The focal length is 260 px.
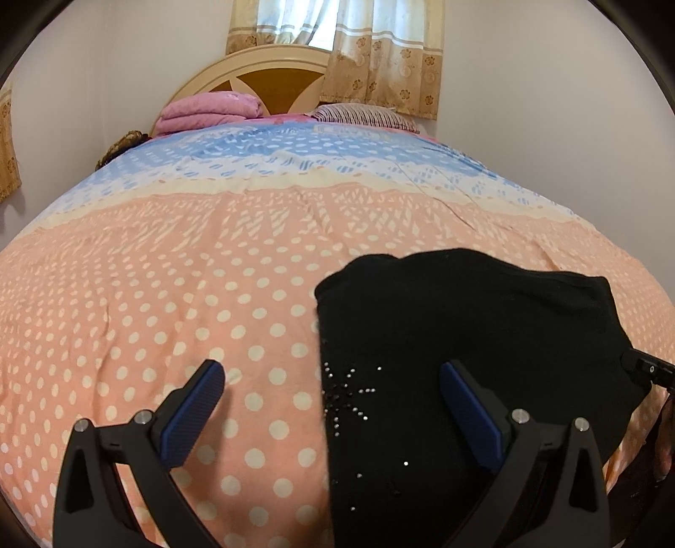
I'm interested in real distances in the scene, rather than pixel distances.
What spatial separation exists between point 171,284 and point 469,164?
3.014ft

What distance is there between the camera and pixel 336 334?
140mm

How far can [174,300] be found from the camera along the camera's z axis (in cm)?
17.6

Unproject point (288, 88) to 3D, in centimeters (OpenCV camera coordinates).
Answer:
(-26.7, -134.2, 132.7)

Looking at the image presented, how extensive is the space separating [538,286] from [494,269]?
0.05m

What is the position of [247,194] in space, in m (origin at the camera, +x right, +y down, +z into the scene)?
(-0.113, -0.132, 0.330)

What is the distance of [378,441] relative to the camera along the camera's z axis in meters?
0.10

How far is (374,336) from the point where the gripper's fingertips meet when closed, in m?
0.03

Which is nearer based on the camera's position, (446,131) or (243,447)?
(243,447)

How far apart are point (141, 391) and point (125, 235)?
23.3 centimetres

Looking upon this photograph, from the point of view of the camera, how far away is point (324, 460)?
0.10 metres

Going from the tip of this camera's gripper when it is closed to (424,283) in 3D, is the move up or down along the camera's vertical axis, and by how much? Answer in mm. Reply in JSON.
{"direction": "up", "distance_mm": 39}

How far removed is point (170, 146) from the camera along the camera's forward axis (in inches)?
27.57

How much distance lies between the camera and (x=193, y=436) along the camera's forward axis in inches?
2.87

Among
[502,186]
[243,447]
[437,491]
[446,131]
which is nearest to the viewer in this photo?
[437,491]

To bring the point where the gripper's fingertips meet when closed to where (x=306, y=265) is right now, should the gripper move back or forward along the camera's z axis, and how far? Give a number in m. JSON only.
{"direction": "forward", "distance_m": 0.071}

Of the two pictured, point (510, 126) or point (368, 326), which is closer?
point (368, 326)

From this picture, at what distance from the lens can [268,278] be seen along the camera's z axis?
0.624 ft

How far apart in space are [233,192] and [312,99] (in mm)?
1560

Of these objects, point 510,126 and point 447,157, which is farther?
point 510,126

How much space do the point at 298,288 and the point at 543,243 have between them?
1.216 feet

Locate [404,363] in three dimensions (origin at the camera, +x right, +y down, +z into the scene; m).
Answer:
(0.038, 0.037, 0.123)

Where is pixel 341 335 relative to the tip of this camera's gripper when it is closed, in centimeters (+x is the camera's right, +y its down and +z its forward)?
(0.7, -1.1, 0.8)

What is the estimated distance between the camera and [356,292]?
0.15 m

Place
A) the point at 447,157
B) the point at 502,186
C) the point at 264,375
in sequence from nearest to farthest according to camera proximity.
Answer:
the point at 264,375, the point at 502,186, the point at 447,157

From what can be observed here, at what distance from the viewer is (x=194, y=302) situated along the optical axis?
0.551 feet

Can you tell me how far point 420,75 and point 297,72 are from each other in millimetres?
881
